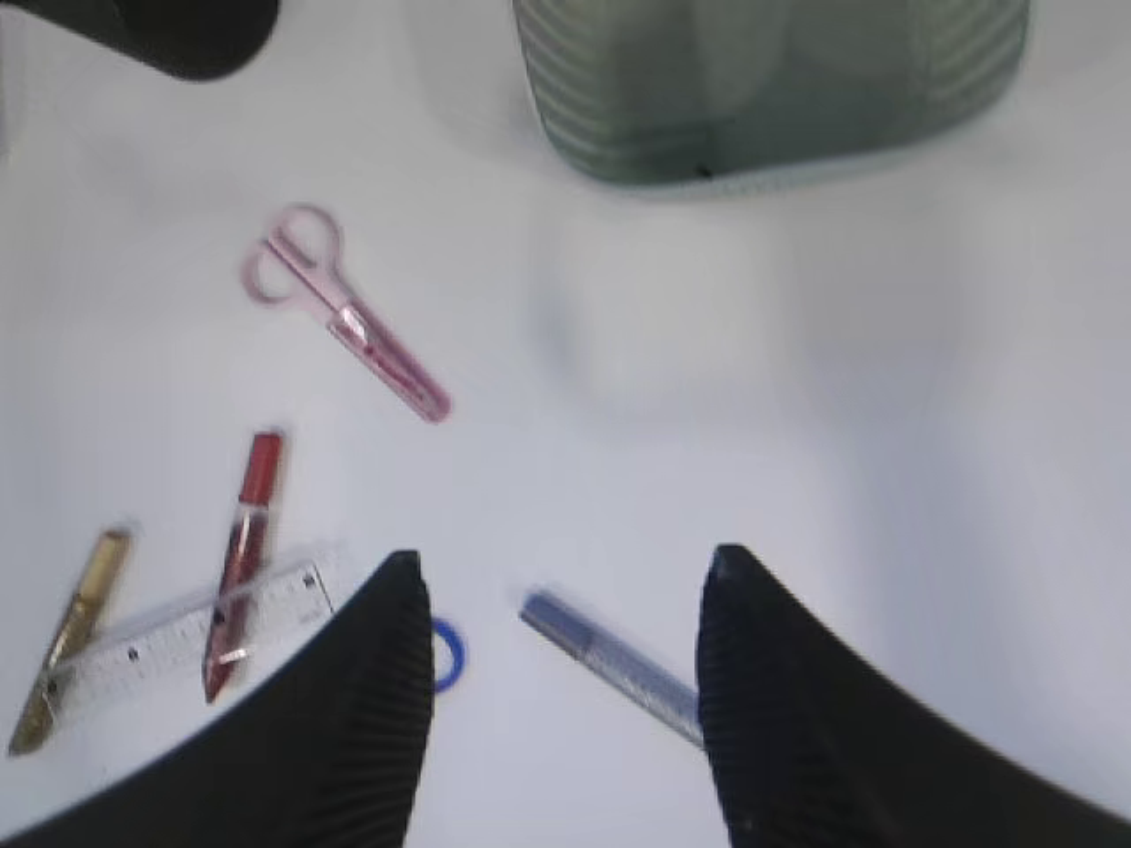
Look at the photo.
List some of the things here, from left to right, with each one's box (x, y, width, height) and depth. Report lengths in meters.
1. gold pen: [9, 528, 122, 228]; 0.419 m
2. clear plastic ruler: [44, 551, 292, 175]; 0.392 m
3. red pen: [201, 431, 82, 272]; 0.400 m
4. pink scissors: [242, 205, 209, 217]; 0.394 m
5. blue ring: [431, 618, 36, 76]; 0.386 m
6. dark gray marker: [520, 592, 183, 157]; 0.358 m

